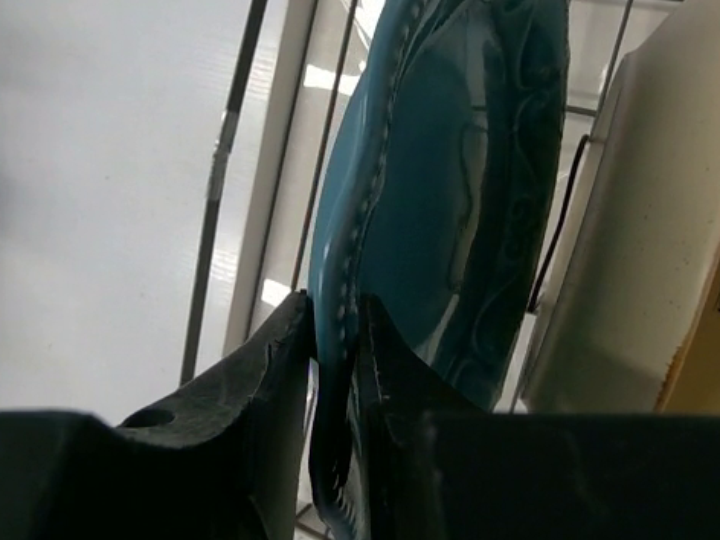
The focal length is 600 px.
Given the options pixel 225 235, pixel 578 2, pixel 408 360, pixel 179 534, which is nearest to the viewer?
pixel 179 534

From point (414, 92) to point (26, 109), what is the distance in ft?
1.72

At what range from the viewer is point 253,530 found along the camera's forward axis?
7.4cm

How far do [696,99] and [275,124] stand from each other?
0.29 m

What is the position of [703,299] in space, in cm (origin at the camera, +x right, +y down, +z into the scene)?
(7.7, 0.7, 13.5)

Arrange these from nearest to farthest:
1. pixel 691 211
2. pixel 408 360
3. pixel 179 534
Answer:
pixel 179 534, pixel 408 360, pixel 691 211

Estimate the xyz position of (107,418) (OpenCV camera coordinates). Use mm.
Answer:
(-233, 137, 558)

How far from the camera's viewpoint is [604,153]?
0.569 ft

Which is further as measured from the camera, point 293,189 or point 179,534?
point 293,189

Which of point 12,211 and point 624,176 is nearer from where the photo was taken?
point 624,176

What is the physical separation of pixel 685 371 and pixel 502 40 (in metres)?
0.13

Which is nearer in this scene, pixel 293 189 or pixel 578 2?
pixel 578 2

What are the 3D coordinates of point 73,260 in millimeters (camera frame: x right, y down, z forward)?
(-266, -10, 553)

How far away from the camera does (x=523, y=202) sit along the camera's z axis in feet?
0.70

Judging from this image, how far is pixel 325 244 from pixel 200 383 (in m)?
0.04

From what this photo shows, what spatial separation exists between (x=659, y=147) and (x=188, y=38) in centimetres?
40.9

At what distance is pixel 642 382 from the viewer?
0.15 metres

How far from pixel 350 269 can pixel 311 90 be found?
11.90 inches

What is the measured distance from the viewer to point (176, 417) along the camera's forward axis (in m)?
0.07

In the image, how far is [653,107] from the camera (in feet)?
0.53

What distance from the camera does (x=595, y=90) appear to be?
318mm

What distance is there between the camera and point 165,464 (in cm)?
4.5

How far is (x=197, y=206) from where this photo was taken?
48.3 cm
